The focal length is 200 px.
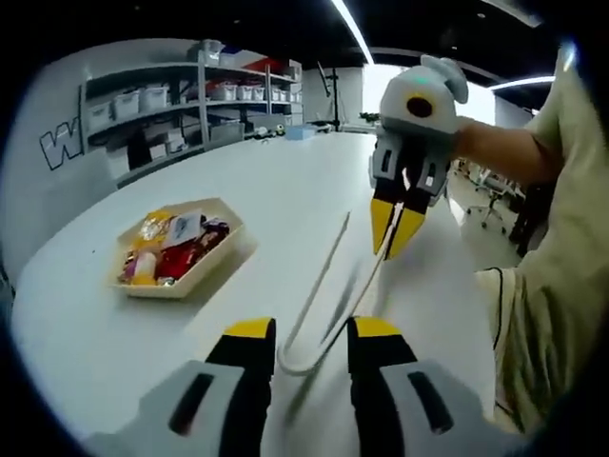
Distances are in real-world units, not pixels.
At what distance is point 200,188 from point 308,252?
37.9 centimetres

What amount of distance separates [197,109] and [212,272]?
282.7 cm

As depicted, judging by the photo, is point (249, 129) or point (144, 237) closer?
point (144, 237)

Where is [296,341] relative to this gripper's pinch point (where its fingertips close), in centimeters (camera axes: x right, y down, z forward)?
(-0.7, 3.5, 1.2)

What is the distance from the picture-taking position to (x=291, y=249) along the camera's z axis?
23.6 centimetres

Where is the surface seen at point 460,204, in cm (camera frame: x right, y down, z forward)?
(210.0, -35.1, 219.0)

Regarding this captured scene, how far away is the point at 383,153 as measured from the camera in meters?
0.177

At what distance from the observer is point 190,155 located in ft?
7.074

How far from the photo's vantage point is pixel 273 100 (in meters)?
3.067

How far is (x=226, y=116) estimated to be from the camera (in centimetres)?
274.1

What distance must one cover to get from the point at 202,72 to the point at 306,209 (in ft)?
8.164

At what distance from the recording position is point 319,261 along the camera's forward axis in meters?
0.217

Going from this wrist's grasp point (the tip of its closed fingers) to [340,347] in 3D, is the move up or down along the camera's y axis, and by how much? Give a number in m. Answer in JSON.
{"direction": "down", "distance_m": 0.038}

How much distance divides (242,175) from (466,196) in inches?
131.76

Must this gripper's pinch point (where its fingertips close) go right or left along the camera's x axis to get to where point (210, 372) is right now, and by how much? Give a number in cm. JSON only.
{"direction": "left", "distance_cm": 3.0}

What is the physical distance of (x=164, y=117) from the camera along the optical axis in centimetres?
167.9

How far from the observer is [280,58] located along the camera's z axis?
127.73 inches

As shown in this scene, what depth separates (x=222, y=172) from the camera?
0.569m

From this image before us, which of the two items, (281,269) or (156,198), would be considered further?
(156,198)

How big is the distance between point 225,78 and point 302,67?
2.733 m

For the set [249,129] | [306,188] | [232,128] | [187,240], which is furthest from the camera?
[249,129]

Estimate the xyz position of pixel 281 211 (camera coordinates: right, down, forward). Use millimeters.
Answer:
(-44, -28, 319)

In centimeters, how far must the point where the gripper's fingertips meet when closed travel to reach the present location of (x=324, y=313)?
4.4

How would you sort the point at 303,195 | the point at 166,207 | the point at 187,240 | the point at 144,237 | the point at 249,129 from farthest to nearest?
the point at 249,129, the point at 303,195, the point at 166,207, the point at 144,237, the point at 187,240

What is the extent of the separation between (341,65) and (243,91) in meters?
3.425

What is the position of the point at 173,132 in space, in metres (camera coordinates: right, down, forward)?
(-1.614, -1.156, 1.793)

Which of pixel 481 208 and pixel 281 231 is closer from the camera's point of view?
pixel 281 231
